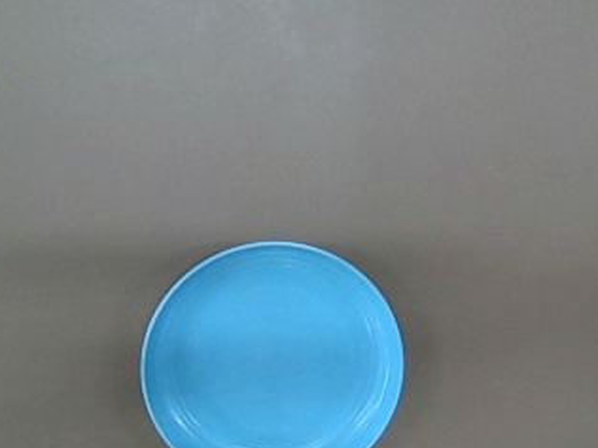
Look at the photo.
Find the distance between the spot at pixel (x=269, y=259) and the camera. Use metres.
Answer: 0.56
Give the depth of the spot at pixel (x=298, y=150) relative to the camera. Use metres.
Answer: 0.55
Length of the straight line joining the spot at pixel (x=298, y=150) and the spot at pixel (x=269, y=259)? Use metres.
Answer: 0.09
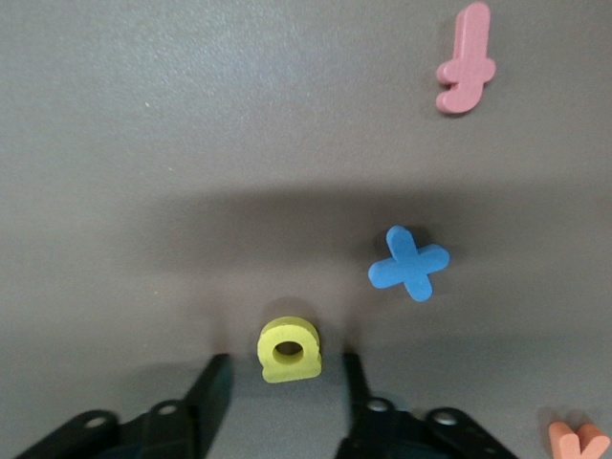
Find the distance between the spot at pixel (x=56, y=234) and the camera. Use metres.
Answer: 0.14
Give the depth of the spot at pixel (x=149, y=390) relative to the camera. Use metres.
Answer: 0.15
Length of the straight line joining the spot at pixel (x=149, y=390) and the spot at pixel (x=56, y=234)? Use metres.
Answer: 0.07
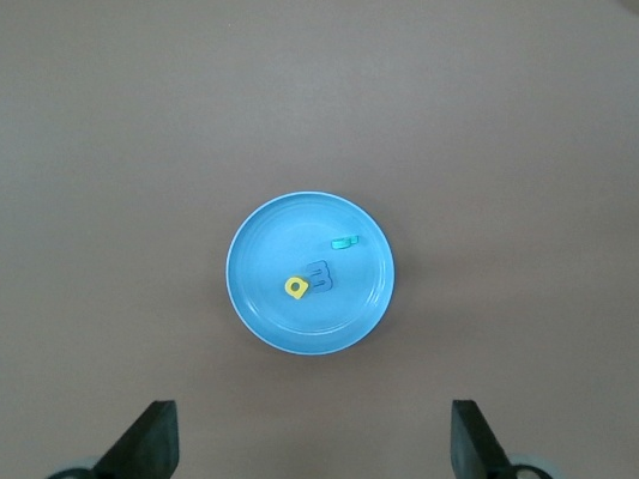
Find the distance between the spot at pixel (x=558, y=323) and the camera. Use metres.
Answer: 0.57
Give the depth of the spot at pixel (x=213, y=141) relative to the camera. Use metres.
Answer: 0.55
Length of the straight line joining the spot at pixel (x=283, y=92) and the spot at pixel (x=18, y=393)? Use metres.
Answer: 0.51
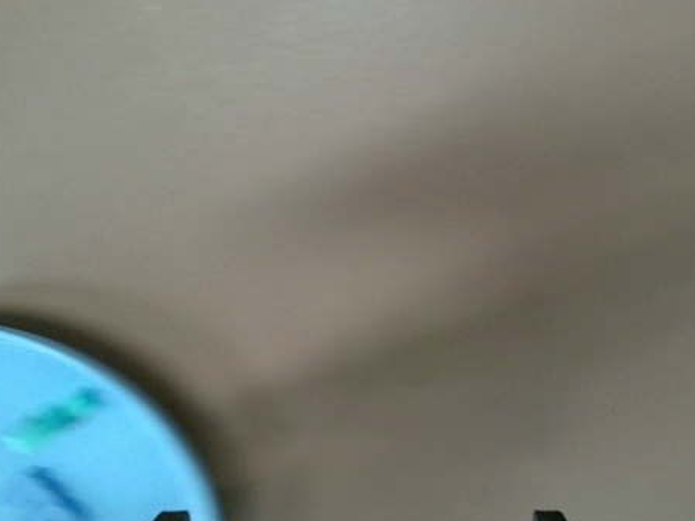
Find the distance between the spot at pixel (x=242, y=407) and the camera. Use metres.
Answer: 0.27
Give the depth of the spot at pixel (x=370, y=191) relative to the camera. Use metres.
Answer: 0.23
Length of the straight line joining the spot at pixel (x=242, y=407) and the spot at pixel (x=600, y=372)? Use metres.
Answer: 0.16
